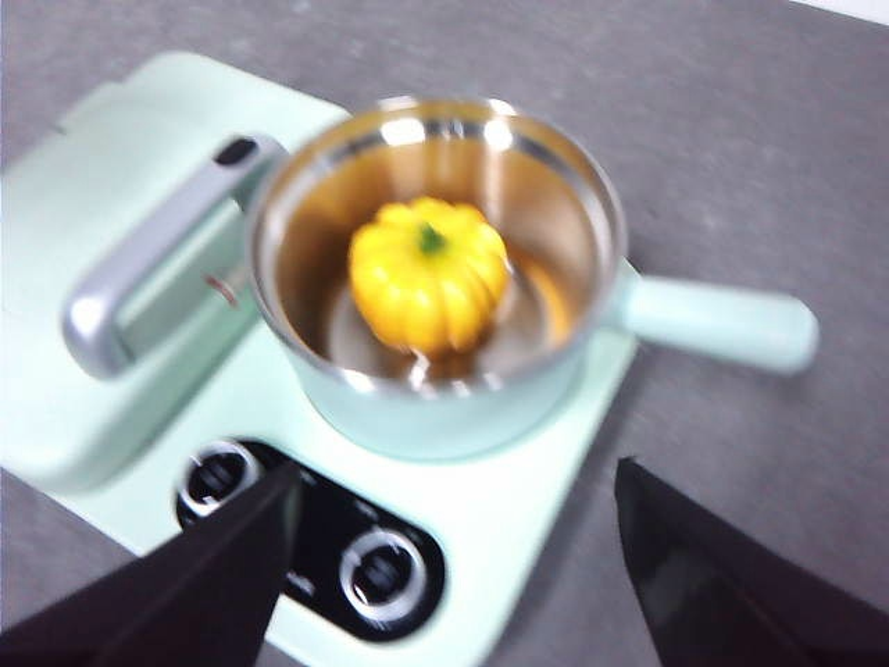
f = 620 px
How many mm is the small steamer from the camera along each axis? The axes are x right, y up, z backward; give signed x, y, z. (-9, -26, -230)
With x right, y up, z backward as the camera axes, give the position of the yellow pumpkin relative to the gripper's fingertips in mm. (-14, 55, -167)
